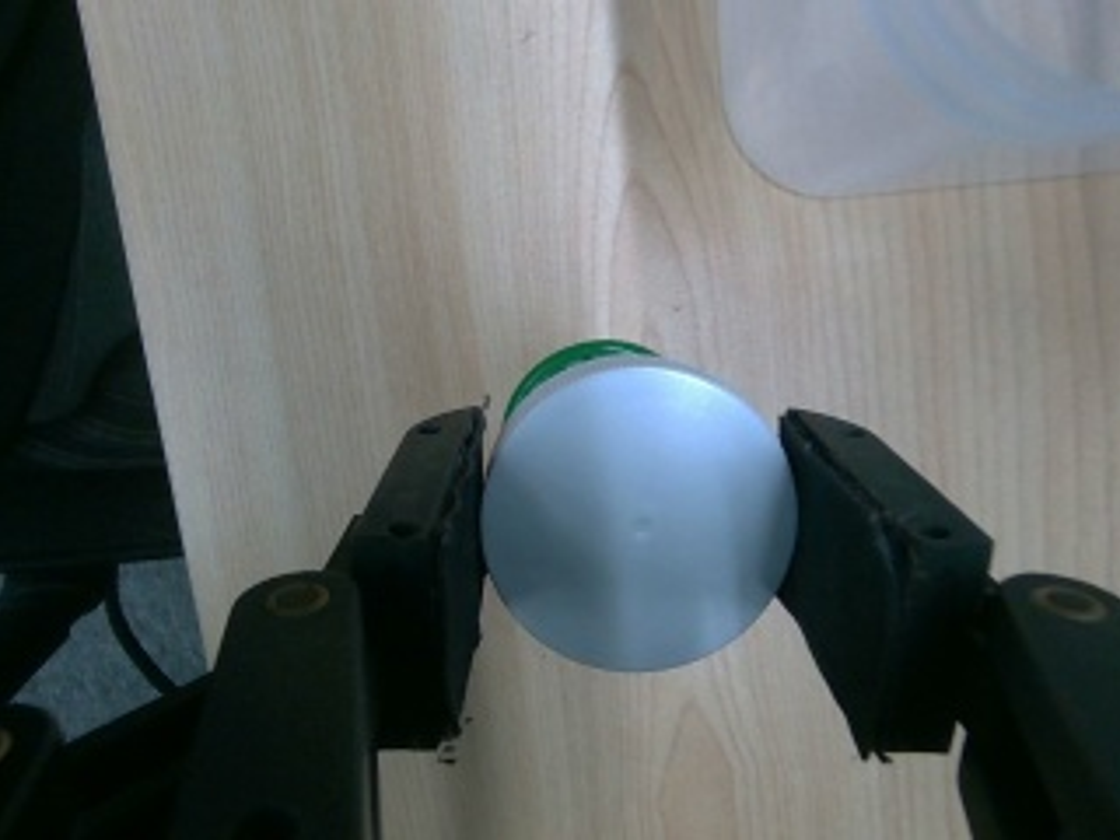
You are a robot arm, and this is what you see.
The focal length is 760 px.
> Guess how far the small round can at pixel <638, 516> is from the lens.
~9.0 cm
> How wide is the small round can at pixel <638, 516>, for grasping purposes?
~3.8 cm
